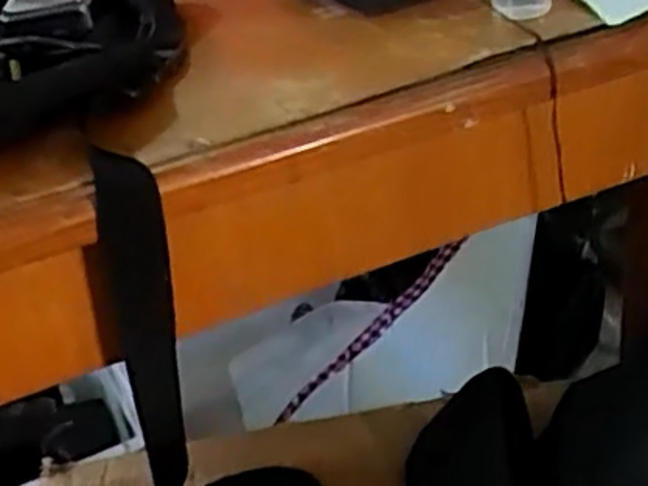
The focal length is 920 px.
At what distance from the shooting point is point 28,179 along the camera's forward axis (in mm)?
457

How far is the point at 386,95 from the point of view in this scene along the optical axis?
1.629ft

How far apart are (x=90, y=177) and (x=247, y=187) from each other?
78mm

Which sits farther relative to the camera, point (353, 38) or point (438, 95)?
point (353, 38)

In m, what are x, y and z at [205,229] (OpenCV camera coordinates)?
(-0.062, -0.007, 0.482)

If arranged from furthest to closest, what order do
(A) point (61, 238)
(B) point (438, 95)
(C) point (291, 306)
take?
(C) point (291, 306), (B) point (438, 95), (A) point (61, 238)

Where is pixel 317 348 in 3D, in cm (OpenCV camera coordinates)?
(-0.7, 12.8, 111.6)

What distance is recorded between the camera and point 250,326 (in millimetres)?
1146

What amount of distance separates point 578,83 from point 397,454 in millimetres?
281

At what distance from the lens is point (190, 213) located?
0.471 metres

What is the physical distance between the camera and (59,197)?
446 mm

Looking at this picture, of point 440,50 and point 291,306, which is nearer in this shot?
point 440,50

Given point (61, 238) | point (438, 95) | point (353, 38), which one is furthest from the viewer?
point (353, 38)

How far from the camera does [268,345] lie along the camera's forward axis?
1.145m

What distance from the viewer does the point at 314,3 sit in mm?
621

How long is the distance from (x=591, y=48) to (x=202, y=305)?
0.887ft

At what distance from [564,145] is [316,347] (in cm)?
59.9

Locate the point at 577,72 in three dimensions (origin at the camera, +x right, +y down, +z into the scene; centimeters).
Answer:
(15.0, -10.1, 53.7)

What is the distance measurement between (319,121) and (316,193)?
45 millimetres

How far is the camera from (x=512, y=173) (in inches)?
21.87

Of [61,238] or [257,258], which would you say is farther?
[257,258]

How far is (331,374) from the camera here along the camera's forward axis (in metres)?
1.010

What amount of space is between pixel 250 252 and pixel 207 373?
674 millimetres
